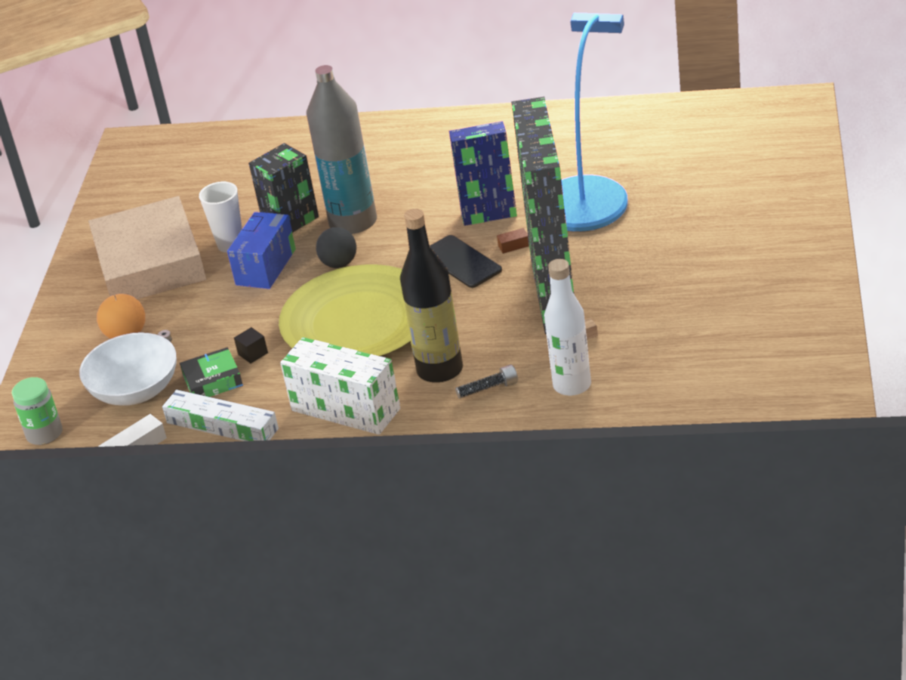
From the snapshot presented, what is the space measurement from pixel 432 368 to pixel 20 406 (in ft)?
2.129

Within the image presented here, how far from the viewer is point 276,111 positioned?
505.9cm

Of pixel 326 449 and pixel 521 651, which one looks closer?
pixel 326 449

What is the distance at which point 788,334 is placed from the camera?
3.057 m

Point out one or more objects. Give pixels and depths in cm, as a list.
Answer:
- bottle [429,306]: 297.8 cm
- cube [251,345]: 315.4 cm

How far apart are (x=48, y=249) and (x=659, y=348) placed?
209.6cm

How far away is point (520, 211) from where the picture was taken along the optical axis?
341.1cm

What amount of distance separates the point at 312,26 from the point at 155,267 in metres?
2.202

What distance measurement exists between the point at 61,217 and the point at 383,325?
183.3cm

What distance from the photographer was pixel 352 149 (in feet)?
10.902

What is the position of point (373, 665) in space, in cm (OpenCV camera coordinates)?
(-11.7, 47.7, 284.5)

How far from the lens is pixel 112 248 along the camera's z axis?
338.1 centimetres

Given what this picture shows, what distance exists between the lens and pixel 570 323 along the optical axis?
2.922m

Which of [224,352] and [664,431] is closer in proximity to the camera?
[664,431]

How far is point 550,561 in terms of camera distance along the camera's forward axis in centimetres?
267.6

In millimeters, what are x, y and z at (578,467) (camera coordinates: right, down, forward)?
(166, 168, 2561)

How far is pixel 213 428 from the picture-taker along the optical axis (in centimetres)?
303.4

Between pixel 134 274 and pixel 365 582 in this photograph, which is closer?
pixel 365 582
